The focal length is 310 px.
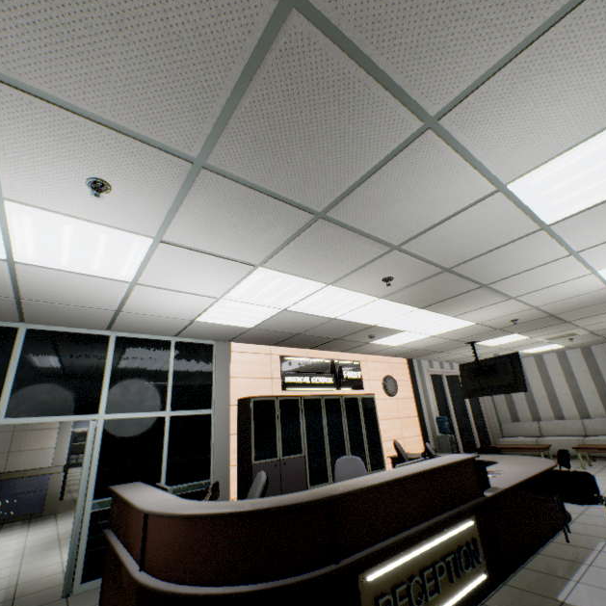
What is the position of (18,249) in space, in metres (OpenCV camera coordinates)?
(-2.43, -0.46, 2.63)

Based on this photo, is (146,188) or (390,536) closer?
(146,188)

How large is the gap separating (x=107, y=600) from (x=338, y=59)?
487 cm

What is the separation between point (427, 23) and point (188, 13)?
1.01m

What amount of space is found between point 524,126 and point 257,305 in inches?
132

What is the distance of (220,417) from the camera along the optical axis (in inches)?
214

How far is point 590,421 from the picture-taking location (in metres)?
9.64

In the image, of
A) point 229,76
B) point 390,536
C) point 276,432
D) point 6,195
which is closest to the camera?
point 229,76

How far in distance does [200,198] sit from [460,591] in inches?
160

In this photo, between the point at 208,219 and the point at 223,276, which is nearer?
the point at 208,219

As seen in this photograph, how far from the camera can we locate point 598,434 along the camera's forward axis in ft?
30.7

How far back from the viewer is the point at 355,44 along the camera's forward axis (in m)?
1.40

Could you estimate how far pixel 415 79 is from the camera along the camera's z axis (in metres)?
1.56

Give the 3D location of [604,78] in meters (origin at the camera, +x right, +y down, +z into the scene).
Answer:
(1.59, -1.19, 1.64)

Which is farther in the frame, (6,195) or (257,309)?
(257,309)

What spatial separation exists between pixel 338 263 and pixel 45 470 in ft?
32.5

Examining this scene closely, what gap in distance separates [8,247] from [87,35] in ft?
7.17

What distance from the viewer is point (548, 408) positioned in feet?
34.7

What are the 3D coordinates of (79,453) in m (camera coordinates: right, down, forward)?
(-16.09, 10.82, 22.10)

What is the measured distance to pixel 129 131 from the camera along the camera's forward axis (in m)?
1.72

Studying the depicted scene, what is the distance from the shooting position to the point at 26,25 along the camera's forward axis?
1.24 m

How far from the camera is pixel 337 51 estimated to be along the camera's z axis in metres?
1.42

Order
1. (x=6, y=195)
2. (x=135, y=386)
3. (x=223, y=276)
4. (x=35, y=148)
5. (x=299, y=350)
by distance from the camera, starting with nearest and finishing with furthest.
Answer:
(x=35, y=148)
(x=6, y=195)
(x=223, y=276)
(x=135, y=386)
(x=299, y=350)
